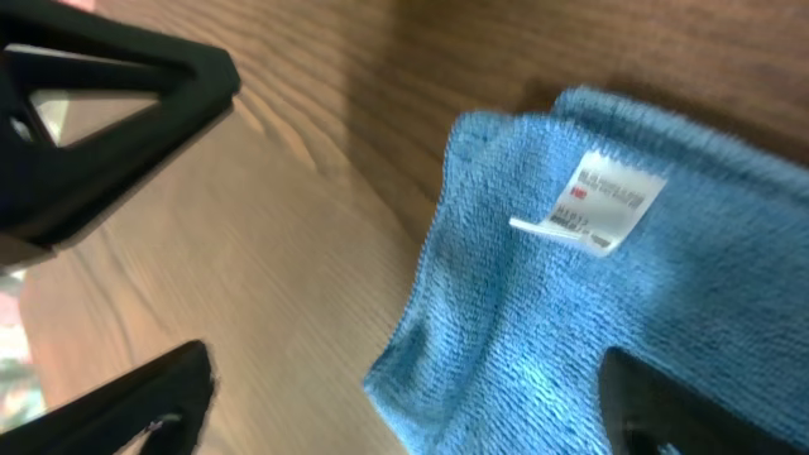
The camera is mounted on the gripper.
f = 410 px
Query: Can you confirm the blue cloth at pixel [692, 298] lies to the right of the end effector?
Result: yep
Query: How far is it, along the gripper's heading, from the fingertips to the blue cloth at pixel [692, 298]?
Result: 0.029 metres
